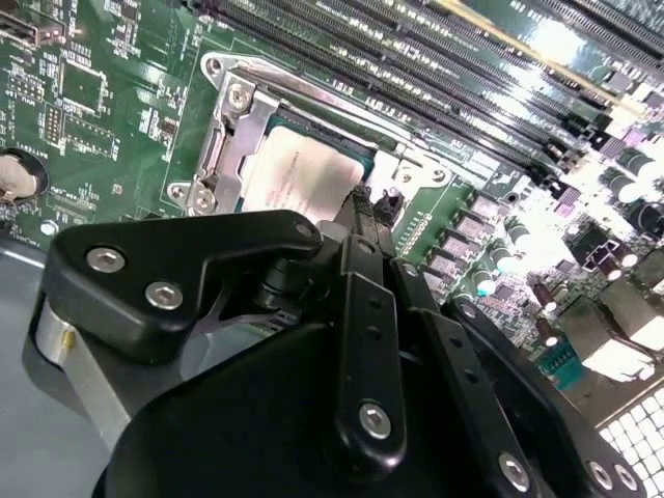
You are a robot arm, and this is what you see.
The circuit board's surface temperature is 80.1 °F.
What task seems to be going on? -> A robotic hand seems to be handling a CPU at its socket on a motherboard.
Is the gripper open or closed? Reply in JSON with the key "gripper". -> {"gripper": "closed"}
what is distance of the silvery cpu cover seen at (x=223, y=145) to the camera
Answer in cm. -> approximately 15.8 centimeters
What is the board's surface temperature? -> 80.1 °F
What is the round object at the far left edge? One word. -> Battery
